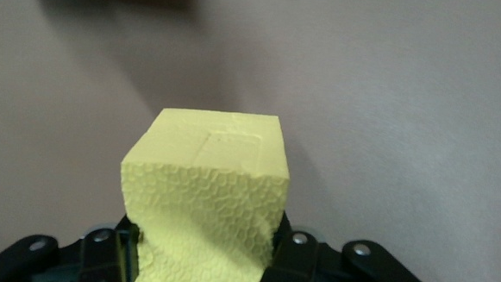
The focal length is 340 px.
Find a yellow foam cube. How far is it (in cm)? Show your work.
Location: (204, 175)
Edges: (125, 202), (284, 202)
Span in the image = 284 - 125 = 159 px
Real span ≈ 5.8 cm
Depth = focal length * real span / span in the image = 340 * 5.8 / 159 = 12.4 cm
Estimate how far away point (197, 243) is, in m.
0.12
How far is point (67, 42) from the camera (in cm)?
25.7
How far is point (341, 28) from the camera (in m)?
0.22
